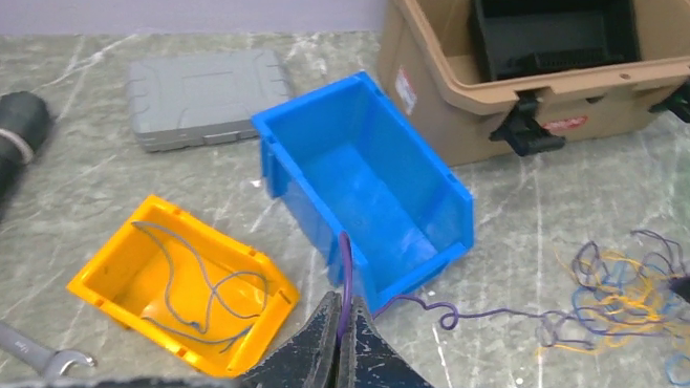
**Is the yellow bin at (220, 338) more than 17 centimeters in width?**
Nope.

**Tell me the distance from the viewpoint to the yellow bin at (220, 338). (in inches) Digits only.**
19

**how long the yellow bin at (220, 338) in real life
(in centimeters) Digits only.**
18

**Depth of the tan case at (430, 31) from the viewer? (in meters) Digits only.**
0.49

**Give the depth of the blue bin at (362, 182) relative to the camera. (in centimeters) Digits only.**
60

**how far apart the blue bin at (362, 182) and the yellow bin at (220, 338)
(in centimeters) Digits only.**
26

